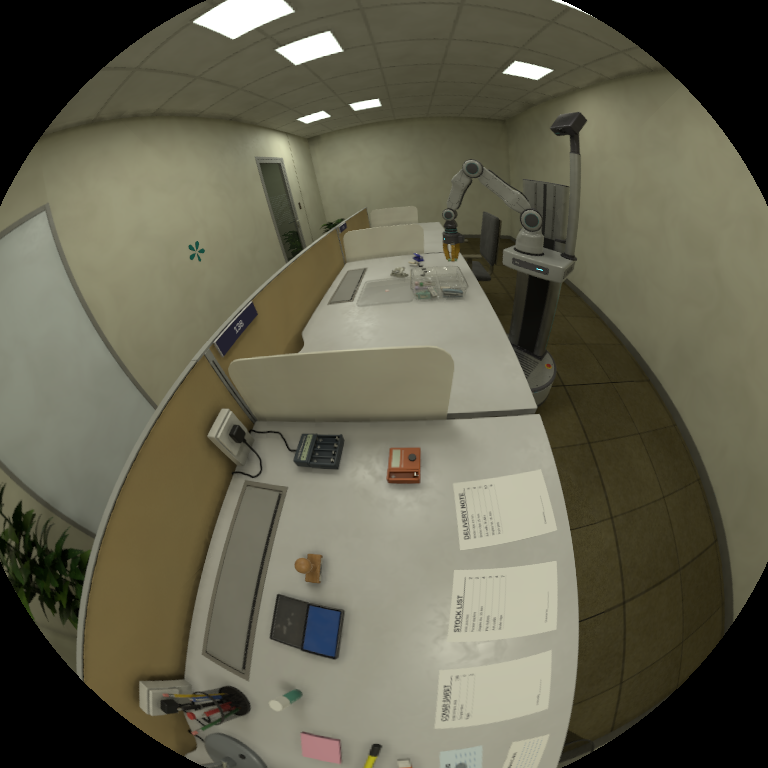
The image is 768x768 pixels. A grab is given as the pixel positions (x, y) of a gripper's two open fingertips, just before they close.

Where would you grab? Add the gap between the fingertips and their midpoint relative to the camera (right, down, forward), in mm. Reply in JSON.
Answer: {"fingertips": [[384, 467], [424, 466]], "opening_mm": 88, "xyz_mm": [45, 185, 545]}

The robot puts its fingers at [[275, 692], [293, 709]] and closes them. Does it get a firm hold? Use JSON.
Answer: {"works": true}

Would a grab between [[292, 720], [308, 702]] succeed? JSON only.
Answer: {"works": false, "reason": "misses"}

